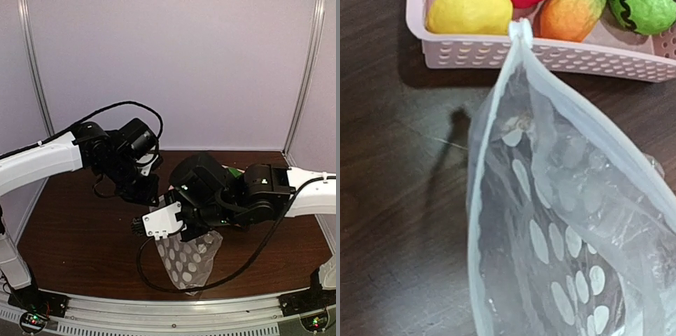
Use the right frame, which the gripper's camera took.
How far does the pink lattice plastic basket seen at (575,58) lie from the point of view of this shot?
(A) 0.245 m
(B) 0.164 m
(A) 0.245 m

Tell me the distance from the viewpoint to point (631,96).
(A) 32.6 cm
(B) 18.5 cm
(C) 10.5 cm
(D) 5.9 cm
(A) 32.6 cm

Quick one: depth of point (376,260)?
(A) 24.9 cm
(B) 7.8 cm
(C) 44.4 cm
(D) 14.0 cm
(A) 24.9 cm

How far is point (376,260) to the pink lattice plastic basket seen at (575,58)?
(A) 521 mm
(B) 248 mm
(B) 248 mm

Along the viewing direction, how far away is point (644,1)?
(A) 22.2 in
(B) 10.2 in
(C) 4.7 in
(B) 10.2 in

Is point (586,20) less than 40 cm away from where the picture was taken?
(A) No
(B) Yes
(B) Yes

